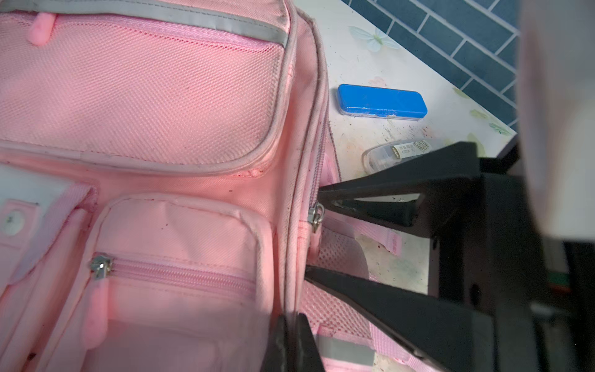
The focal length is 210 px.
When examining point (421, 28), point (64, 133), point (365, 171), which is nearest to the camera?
point (64, 133)

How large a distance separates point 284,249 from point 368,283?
4.0cm

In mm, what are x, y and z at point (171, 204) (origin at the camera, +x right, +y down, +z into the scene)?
(-58, 1, 102)

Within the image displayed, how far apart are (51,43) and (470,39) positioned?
2.101 feet

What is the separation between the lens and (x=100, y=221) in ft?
0.351

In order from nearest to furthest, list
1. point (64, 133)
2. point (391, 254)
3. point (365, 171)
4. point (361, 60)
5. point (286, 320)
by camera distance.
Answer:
point (286, 320) < point (64, 133) < point (391, 254) < point (365, 171) < point (361, 60)

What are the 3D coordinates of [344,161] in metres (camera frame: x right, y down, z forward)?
(0.080, -0.056, 0.302)

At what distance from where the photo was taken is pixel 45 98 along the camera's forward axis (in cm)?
12.5

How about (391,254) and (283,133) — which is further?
(391,254)

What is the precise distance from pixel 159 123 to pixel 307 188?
0.087m

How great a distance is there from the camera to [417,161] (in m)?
0.103

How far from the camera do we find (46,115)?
0.120 metres

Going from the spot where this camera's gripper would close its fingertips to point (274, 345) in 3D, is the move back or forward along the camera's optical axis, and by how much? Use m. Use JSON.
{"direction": "back", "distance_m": 0.021}

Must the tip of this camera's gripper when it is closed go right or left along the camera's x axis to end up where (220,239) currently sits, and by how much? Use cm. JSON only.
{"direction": "left", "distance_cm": 3.4}

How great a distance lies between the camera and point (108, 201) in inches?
4.57

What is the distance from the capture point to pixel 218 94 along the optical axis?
12.1 cm

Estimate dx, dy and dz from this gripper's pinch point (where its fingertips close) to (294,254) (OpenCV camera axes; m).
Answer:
(0.003, -0.030, -0.002)

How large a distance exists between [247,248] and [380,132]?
31.9 centimetres

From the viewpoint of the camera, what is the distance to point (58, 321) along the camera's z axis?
9.6 centimetres

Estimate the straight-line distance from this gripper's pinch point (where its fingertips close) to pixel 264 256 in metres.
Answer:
0.030

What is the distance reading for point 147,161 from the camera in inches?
4.18

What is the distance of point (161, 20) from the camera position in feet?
0.422

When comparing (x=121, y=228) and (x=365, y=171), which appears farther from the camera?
(x=365, y=171)

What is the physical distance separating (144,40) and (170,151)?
77 millimetres

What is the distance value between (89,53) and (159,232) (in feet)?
0.391

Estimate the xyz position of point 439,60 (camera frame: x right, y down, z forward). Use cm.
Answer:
(34.6, -30.6, 48.1)

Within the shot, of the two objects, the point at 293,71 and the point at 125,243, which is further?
the point at 293,71
